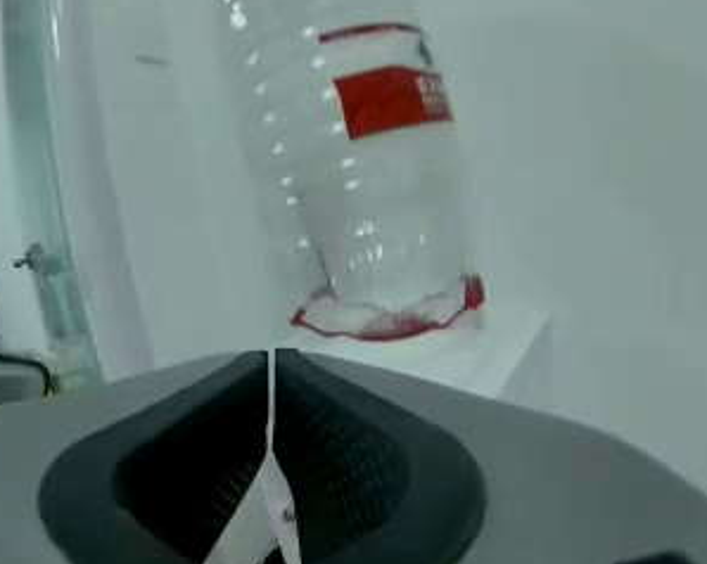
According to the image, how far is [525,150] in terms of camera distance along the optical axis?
0.485 meters

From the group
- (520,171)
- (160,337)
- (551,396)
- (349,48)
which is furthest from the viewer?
(160,337)

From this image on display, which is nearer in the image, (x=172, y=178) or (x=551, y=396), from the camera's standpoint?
(x=551, y=396)

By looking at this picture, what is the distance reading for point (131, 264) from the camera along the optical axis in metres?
0.612

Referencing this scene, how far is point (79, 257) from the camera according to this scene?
54.0 centimetres

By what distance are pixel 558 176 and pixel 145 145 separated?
2.465 feet

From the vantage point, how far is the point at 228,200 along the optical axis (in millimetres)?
716

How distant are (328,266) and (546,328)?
296mm

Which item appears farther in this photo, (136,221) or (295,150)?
(136,221)

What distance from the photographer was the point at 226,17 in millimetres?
287

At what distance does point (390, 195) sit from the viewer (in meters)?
0.307

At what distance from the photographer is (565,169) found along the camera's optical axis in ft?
1.557

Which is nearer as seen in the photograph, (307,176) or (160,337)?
(307,176)

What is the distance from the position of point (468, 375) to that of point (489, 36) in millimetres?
449

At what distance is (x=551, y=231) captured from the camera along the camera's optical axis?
1.679ft

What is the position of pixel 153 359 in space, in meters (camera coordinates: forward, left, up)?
(0.658, 0.384, -0.172)

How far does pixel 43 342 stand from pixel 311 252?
2.063m

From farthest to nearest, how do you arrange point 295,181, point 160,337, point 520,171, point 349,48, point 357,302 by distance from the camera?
point 160,337 → point 520,171 → point 357,302 → point 295,181 → point 349,48

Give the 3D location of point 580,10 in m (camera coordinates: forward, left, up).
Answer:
(0.383, -0.341, 0.342)

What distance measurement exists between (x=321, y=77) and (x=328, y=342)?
0.965 feet

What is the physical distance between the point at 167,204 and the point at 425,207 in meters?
0.583

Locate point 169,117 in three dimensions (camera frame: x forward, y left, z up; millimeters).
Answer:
(667, 407, 357)

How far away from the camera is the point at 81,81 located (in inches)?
18.86
